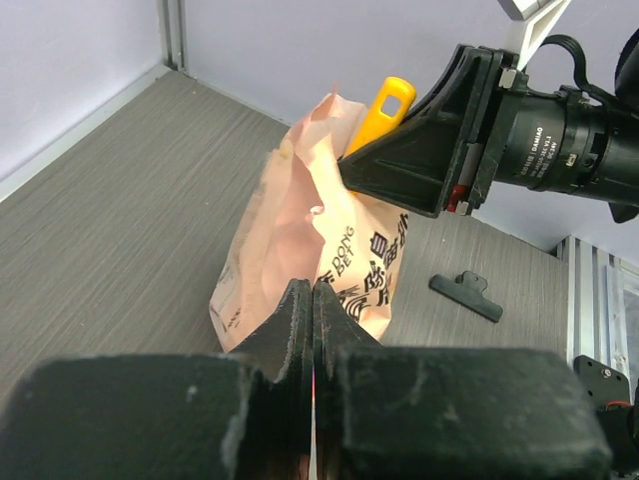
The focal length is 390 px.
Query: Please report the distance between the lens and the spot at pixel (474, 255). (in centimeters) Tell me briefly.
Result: The spot at pixel (474, 255) sits 56.9 centimeters from the camera.
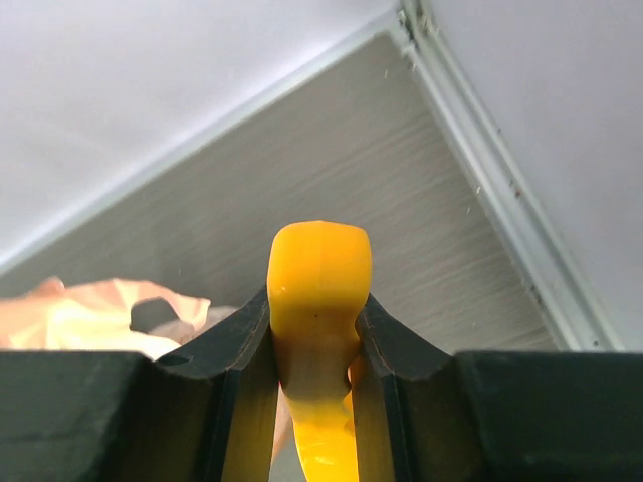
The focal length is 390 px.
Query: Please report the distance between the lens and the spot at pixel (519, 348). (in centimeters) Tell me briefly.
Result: The spot at pixel (519, 348) sits 37.0 centimeters from the camera.
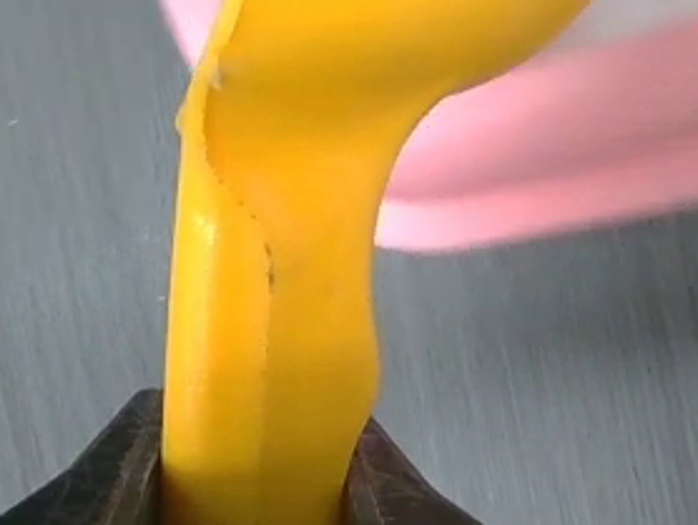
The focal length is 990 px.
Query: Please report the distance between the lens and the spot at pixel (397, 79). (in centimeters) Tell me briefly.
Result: The spot at pixel (397, 79) sits 9.8 centimeters from the camera.
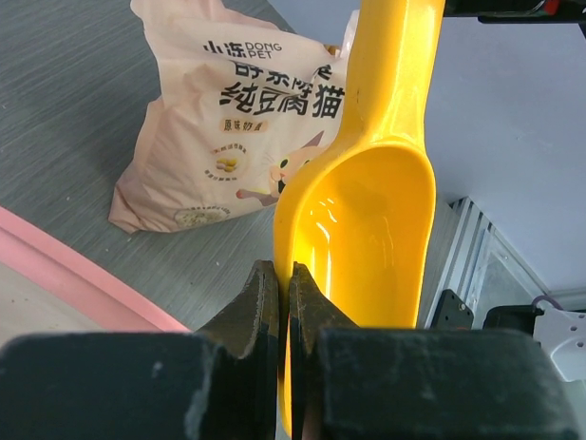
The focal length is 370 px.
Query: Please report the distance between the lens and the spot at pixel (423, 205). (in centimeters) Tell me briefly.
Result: The spot at pixel (423, 205) sits 14.0 centimeters from the camera.
